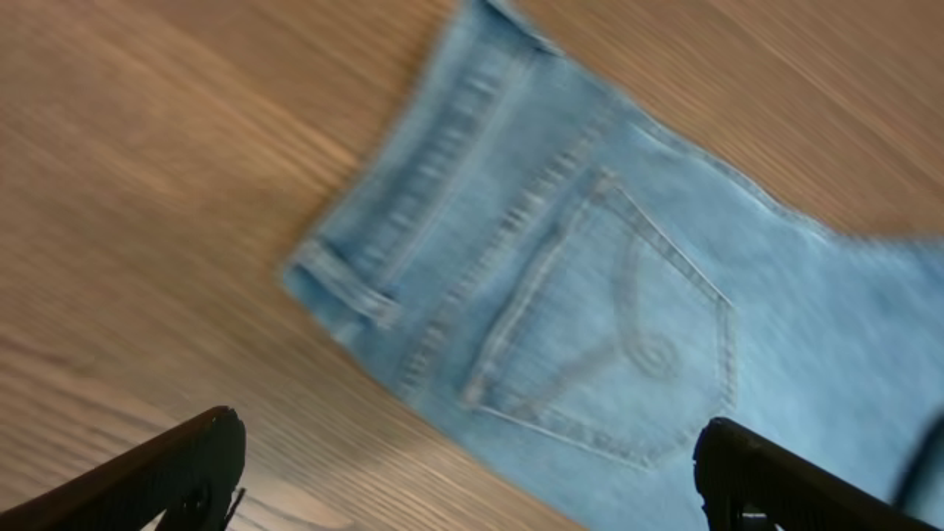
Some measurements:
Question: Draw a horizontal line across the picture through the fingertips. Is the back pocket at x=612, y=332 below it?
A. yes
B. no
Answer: B

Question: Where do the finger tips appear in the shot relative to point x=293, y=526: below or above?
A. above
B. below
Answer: A

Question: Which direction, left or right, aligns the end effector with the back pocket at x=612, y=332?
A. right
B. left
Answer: A

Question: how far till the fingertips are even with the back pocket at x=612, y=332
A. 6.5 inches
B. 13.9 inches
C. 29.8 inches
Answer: A

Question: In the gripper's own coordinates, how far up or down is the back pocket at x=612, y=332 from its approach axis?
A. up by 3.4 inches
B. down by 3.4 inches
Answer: B

